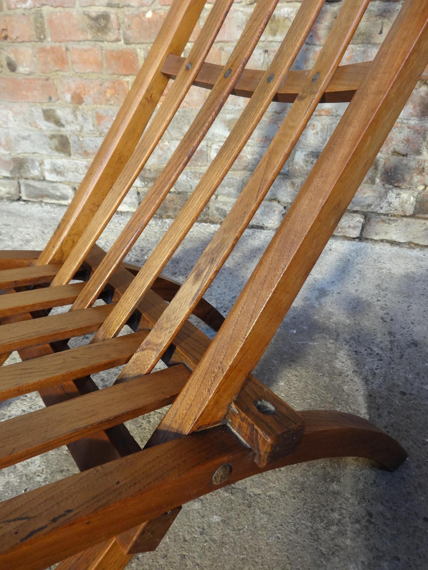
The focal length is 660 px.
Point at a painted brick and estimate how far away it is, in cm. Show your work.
Position in the image: (83, 26)
Opposite edges: (47, 25), (118, 27)
Size in the image = sqrt((118 - 47)^2 + (27 - 25)^2) = 71 px
True size: about 20.9 cm
Distance from the camera = focal length * true size / size in the image = 660 * 20.9 / 71 = 194.3 cm
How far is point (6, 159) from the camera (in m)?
2.283
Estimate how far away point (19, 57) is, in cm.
205.8
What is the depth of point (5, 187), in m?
2.347
